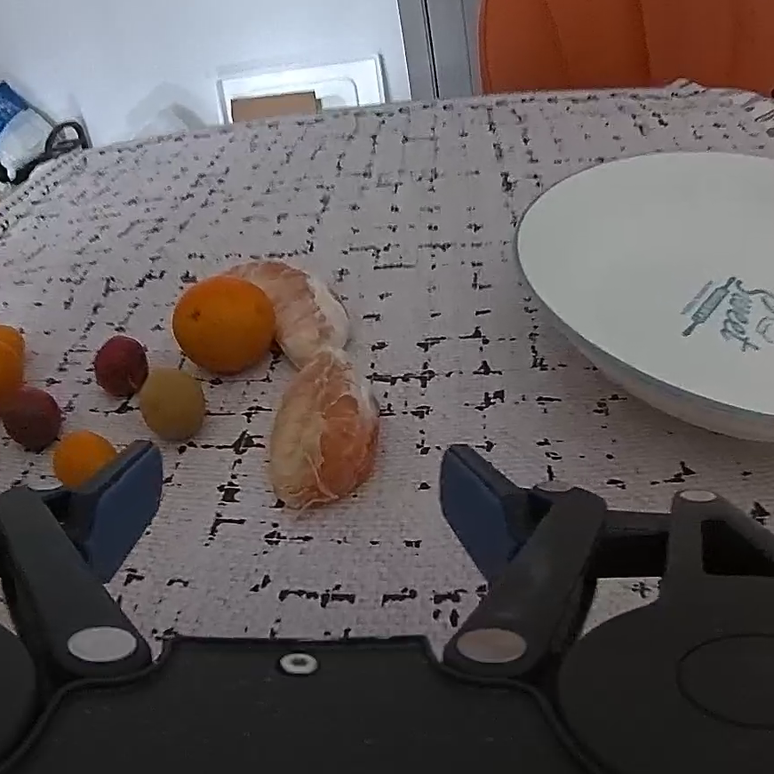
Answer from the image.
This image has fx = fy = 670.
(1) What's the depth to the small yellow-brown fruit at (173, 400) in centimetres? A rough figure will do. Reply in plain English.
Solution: I'd say 24 cm.
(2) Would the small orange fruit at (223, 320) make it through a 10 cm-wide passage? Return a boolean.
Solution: true
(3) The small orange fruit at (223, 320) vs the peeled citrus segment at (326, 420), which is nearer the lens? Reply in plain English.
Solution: The peeled citrus segment, by the look of it.
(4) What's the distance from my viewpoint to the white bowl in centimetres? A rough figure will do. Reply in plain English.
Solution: Estimated at 24 cm.
